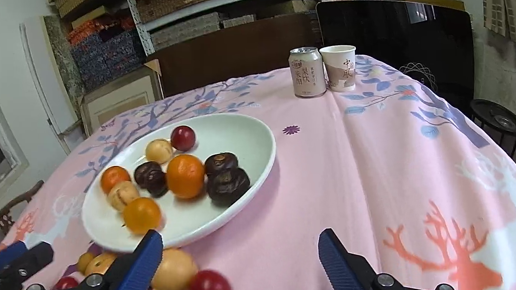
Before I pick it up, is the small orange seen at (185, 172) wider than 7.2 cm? No
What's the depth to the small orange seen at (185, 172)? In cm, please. About 23.4 cm from the camera.
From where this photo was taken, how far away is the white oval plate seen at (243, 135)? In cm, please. About 31.9 cm from the camera.
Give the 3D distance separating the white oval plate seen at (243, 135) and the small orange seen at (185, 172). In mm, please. It's about 114 mm.
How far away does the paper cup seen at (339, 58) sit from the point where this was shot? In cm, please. Around 37.0 cm.
